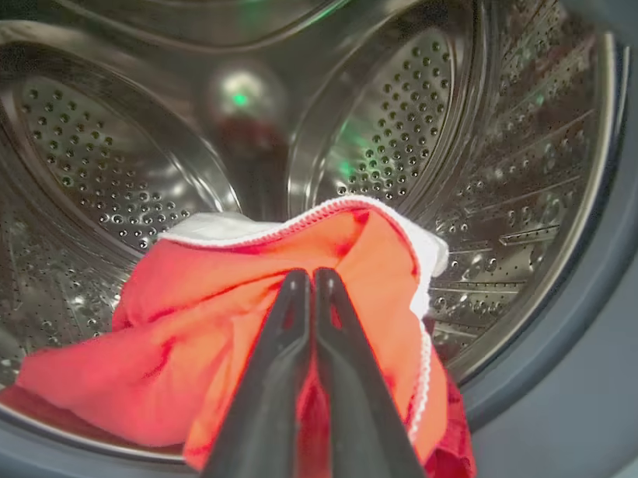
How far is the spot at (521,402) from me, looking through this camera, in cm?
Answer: 16.2 cm.
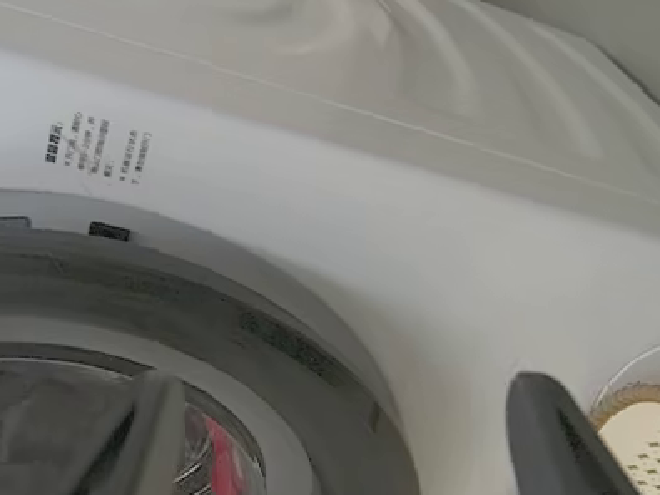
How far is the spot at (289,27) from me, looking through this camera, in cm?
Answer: 56.5 cm.
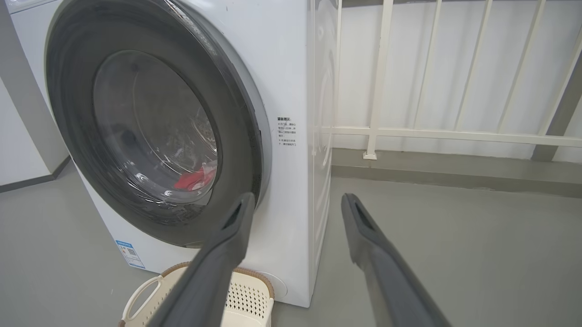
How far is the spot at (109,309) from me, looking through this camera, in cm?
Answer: 62.3 cm.
